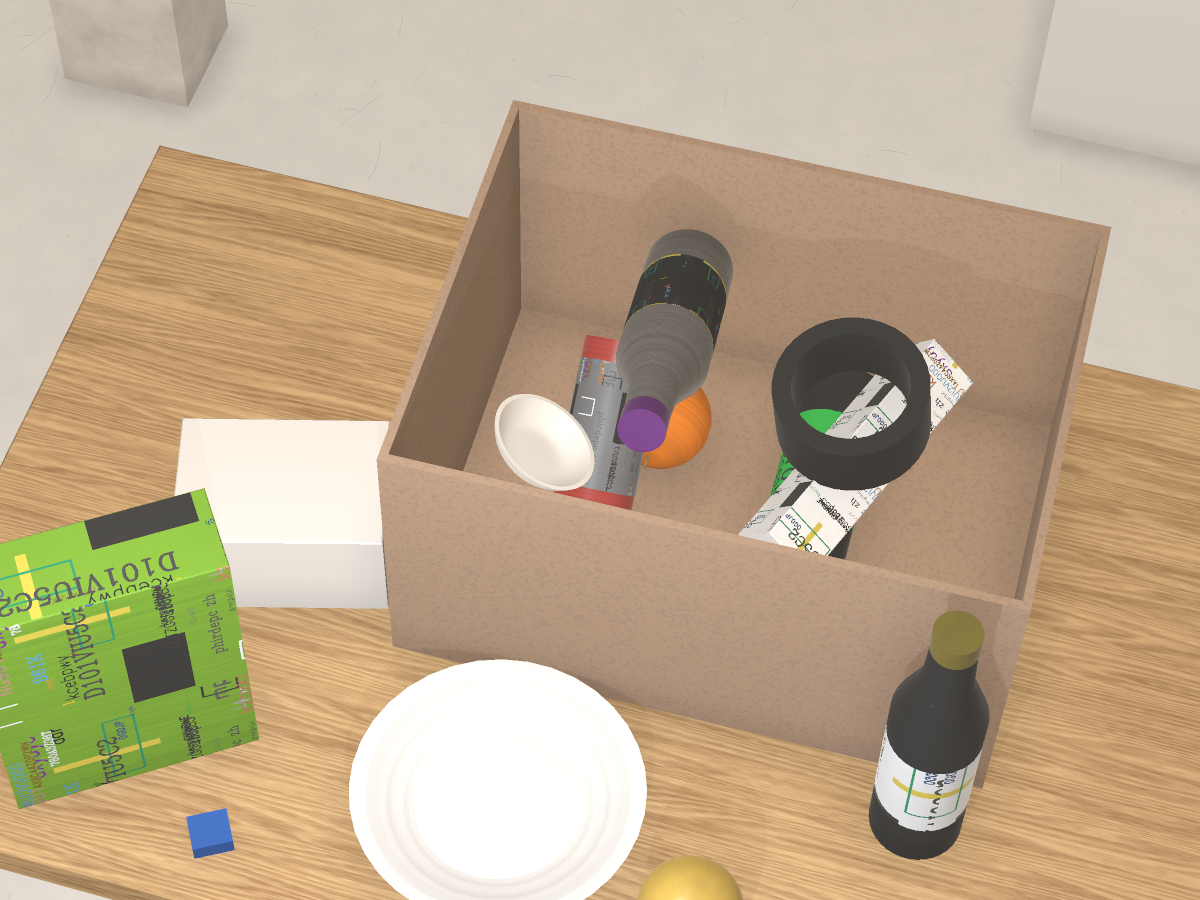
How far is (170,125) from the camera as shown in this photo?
316.1 centimetres

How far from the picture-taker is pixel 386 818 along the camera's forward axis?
1795mm

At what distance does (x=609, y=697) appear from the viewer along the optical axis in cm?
186.1

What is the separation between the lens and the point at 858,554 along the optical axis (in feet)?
6.32

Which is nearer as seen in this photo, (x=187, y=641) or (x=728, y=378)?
(x=187, y=641)

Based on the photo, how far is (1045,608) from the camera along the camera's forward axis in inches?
75.08

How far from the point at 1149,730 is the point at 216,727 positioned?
1.999ft

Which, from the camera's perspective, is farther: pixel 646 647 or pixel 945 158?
pixel 945 158

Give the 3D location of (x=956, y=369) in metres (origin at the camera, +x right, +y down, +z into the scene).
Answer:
(0.236, -0.053, 1.864)

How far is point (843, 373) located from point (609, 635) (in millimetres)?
275

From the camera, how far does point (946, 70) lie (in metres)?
3.23

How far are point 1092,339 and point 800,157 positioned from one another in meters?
0.39

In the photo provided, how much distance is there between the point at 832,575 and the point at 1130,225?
1.53 metres

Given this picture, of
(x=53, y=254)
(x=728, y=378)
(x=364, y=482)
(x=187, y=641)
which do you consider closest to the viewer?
(x=187, y=641)

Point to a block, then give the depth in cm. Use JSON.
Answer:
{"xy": [210, 833], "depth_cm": 178.7}

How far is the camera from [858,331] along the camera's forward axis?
180.9cm

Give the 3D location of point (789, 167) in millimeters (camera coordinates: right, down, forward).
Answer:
(124, -184, 1840)

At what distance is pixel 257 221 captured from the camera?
2.09 meters
